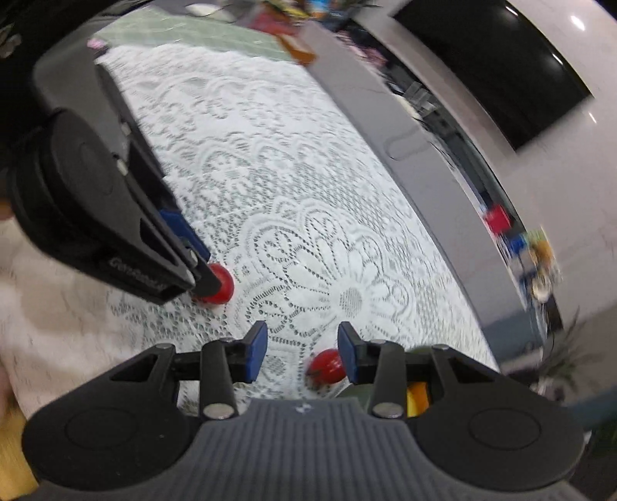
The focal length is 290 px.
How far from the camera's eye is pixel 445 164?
1415 mm

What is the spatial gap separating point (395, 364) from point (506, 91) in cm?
184.6

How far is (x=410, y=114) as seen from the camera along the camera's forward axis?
1.454 metres

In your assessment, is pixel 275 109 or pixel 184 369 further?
pixel 275 109

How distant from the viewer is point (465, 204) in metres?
1.413

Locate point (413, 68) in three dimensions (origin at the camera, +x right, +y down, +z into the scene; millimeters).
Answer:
(726, -1271, 1515)

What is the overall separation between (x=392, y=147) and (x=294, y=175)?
4.805 ft

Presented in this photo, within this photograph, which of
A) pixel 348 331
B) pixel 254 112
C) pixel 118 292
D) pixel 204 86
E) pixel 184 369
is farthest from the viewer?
pixel 254 112

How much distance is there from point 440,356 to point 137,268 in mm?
100

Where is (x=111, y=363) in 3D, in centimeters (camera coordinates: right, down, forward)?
(-12.1, 6.5, 14.4)

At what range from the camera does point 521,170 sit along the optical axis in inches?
51.79

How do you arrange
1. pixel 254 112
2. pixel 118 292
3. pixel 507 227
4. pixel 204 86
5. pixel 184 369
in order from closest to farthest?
pixel 184 369 → pixel 118 292 → pixel 204 86 → pixel 254 112 → pixel 507 227

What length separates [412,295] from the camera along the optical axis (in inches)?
14.79

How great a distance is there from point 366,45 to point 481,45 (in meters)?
0.899

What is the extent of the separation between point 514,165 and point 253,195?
176.4cm

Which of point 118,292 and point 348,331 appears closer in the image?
point 348,331

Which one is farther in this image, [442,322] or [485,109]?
[485,109]

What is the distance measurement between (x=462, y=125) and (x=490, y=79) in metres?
0.371

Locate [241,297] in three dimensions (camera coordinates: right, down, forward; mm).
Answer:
(-50, 30, 225)

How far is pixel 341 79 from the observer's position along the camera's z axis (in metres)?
1.620

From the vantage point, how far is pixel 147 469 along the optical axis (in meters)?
0.035

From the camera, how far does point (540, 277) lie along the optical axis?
1.356 metres

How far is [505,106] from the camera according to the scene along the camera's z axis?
118.6 cm
